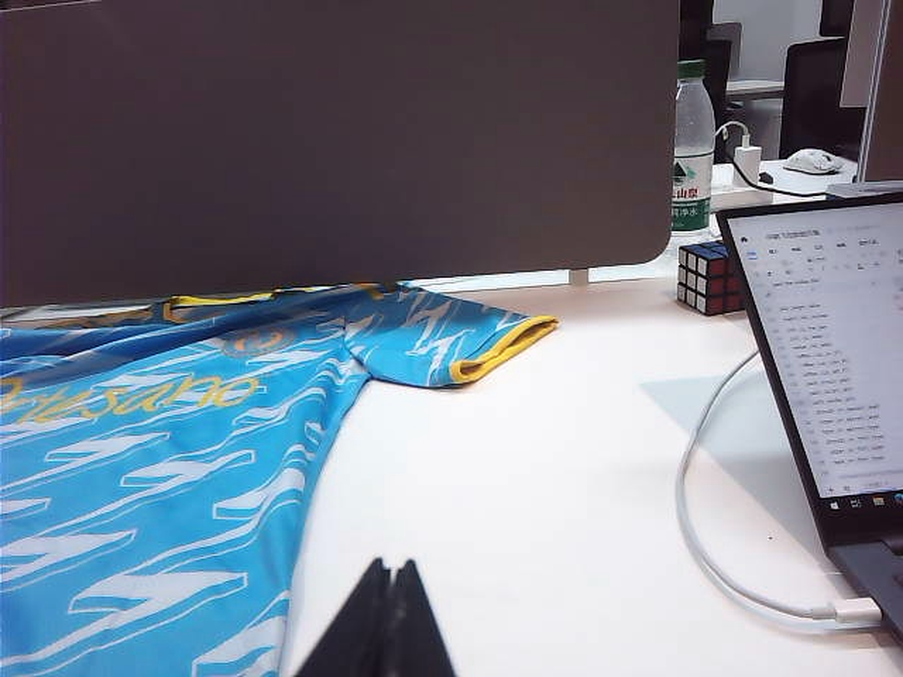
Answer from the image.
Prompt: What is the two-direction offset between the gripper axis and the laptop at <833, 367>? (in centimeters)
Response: right: 21.3 cm, then down: 12.1 cm

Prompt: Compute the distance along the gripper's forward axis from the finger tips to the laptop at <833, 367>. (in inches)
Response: 9.5 in

